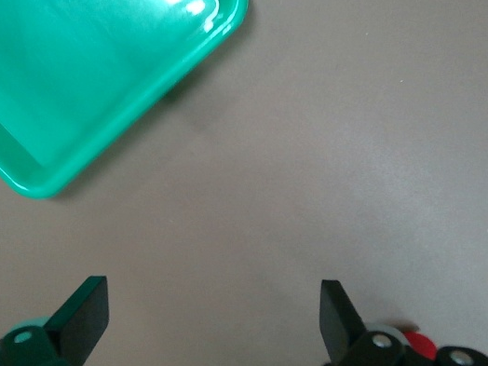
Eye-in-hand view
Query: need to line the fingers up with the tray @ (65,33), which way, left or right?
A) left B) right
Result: A) left
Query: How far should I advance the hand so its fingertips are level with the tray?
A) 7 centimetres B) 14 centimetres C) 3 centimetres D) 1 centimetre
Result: B) 14 centimetres
